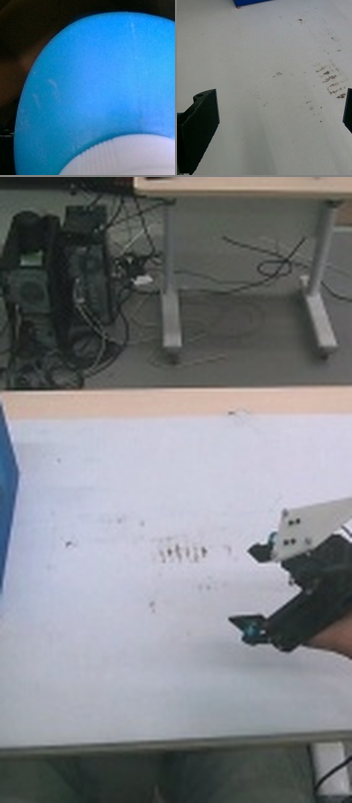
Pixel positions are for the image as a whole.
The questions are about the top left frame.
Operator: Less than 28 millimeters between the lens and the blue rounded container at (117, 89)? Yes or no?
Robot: no
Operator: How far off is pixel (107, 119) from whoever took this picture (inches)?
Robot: approx. 2.5 inches
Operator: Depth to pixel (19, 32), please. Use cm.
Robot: approx. 20.0 centimeters
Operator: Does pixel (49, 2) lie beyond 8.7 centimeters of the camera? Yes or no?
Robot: yes
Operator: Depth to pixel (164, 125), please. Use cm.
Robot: approx. 6.5 centimeters
